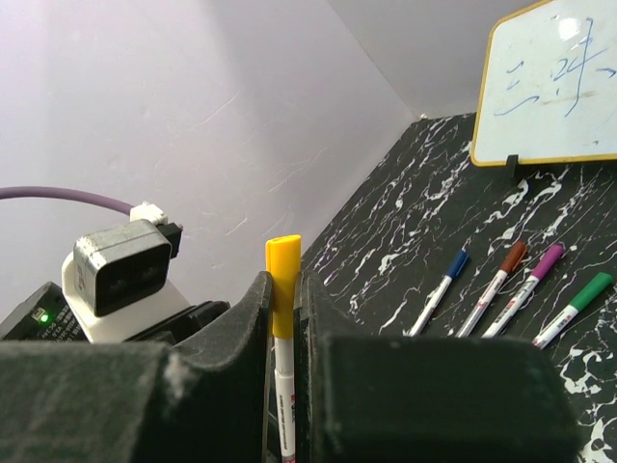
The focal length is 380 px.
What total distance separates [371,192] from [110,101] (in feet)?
1.713

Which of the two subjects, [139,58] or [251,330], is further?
[139,58]

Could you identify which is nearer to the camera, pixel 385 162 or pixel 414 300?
pixel 414 300

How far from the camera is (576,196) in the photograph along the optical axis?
16.80 inches

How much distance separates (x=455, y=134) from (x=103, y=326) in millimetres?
680

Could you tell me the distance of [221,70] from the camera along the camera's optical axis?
731 millimetres

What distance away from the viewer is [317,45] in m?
0.792

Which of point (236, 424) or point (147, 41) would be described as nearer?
point (236, 424)

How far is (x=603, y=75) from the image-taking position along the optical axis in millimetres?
413

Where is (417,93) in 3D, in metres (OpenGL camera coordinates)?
(0.237, 0.309, -0.823)

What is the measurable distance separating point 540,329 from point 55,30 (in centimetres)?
81.9

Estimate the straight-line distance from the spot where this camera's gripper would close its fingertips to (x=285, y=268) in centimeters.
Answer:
0.6

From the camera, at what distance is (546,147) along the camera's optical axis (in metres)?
0.459

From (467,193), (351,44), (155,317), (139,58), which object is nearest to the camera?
(155,317)

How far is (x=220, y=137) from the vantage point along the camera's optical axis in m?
0.751

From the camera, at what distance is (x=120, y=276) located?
19.0cm

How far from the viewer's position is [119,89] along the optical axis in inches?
26.51

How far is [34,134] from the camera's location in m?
0.637

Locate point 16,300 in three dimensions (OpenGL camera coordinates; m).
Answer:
(-0.518, -0.116, -0.664)

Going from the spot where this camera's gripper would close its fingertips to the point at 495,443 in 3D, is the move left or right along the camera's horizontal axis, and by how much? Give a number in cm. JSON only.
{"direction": "right", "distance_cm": 2.3}

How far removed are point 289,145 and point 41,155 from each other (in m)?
0.451

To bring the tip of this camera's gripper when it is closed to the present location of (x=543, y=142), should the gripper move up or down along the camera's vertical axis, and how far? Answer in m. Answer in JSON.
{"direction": "up", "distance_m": 0.131}

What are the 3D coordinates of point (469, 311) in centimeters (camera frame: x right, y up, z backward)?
(18.1, -8.6, -42.7)

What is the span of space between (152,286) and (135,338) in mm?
30

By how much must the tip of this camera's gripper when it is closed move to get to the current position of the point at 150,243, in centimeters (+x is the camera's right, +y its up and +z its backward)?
(-7.4, 1.2, -4.8)

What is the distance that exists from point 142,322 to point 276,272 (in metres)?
0.111

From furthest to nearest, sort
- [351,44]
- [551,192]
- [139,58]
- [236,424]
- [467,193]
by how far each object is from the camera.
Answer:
[351,44], [139,58], [467,193], [551,192], [236,424]
